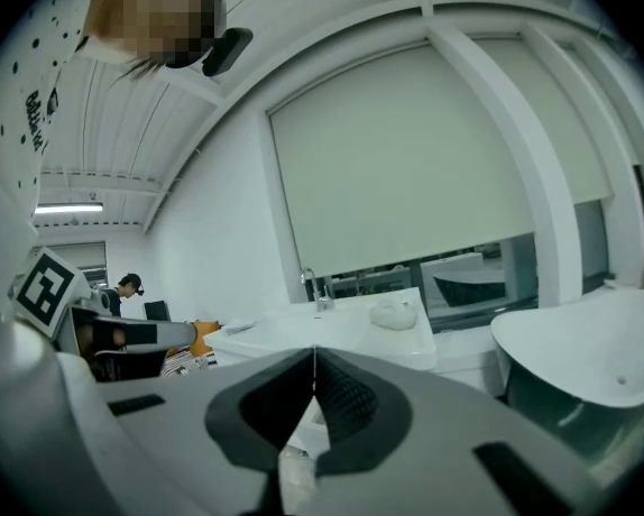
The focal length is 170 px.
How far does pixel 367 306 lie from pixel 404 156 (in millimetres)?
904

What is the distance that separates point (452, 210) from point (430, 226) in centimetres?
15.9

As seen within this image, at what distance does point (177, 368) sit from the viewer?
80.6 centimetres

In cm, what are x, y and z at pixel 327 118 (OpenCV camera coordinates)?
(4.6, -105.6, 107.9)

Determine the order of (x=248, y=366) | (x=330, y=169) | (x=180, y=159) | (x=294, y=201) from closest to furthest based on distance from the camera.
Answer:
(x=248, y=366)
(x=330, y=169)
(x=294, y=201)
(x=180, y=159)

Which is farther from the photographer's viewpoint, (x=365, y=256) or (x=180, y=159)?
(x=180, y=159)

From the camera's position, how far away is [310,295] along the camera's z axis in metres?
1.31

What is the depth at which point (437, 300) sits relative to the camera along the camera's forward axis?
5.104 feet

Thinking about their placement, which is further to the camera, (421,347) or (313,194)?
(313,194)

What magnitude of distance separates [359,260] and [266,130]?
1.36 meters

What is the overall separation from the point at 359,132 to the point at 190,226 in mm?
2031

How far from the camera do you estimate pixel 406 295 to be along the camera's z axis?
0.75 metres

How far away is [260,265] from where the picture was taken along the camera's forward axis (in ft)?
3.93

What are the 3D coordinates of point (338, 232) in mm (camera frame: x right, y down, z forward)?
(108, -168, 1115)

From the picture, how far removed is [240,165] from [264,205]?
0.51 metres

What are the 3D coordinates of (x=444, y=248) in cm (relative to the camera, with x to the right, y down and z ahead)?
(69.2, -5.8, 84.2)

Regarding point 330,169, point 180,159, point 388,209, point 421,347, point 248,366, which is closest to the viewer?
point 248,366

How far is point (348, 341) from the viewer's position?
1.748 ft

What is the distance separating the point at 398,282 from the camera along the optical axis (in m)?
1.53

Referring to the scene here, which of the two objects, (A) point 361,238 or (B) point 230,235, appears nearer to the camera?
(A) point 361,238

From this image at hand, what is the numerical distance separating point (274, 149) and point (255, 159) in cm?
23.3

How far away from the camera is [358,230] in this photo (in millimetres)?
1055

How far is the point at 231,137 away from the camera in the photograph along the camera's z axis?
4.327 feet
